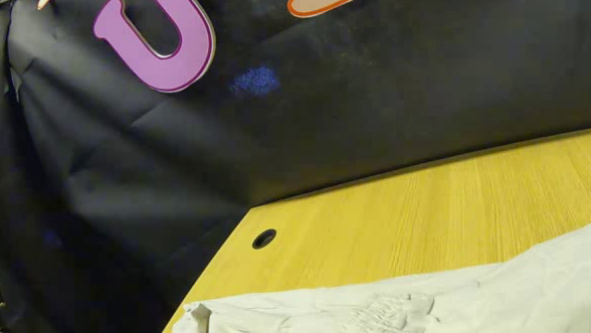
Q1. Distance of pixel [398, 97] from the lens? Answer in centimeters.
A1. 46.3 centimeters.

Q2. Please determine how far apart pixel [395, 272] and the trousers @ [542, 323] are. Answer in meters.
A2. 0.205 meters.

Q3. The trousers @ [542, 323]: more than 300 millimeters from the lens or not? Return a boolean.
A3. False

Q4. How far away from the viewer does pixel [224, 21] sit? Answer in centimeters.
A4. 46.9 centimeters.

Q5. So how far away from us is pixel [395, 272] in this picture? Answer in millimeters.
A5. 332 millimeters.

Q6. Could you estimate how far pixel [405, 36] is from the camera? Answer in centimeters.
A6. 40.7 centimeters.

